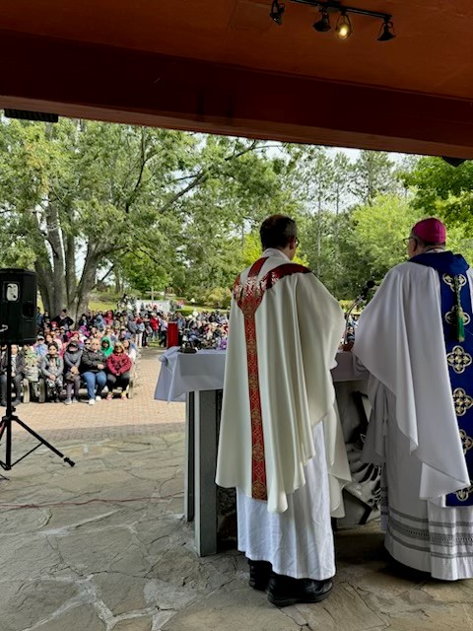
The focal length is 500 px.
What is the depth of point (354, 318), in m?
2.934
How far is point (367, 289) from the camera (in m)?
2.861
